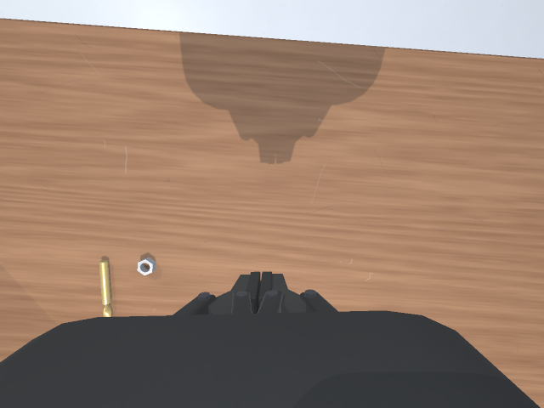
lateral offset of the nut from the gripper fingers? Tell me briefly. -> For the nut: 11.1 cm to the left.
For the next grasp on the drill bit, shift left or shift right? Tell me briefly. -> Left.
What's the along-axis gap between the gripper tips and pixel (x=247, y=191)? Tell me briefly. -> About 10.4 cm.
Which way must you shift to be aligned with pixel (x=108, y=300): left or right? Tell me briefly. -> Left.
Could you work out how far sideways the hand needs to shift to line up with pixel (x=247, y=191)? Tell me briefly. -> For pixel (x=247, y=191): 1.8 cm to the left.
